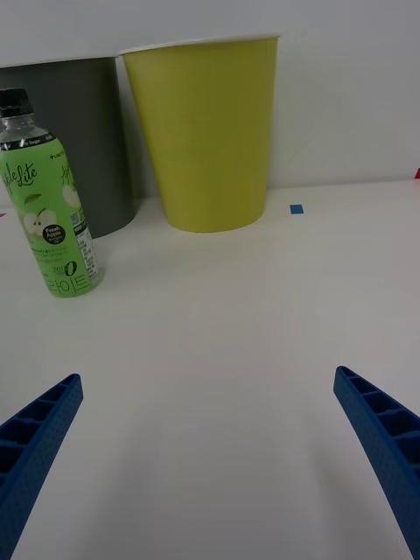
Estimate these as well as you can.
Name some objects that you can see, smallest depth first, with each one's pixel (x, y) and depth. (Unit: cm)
green plastic bottle: [36, 173]; 31.2 cm
yellow bin: [204, 108]; 40.0 cm
dark gray bin: [75, 100]; 41.7 cm

